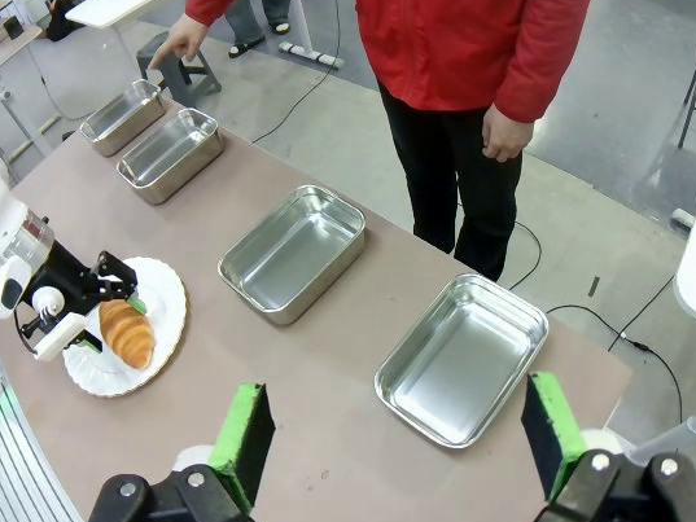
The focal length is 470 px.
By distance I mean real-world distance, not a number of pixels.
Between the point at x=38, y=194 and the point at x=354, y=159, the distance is 55 in.
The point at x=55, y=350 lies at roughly 17 in from the camera.
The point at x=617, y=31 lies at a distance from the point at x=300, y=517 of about 124 in.
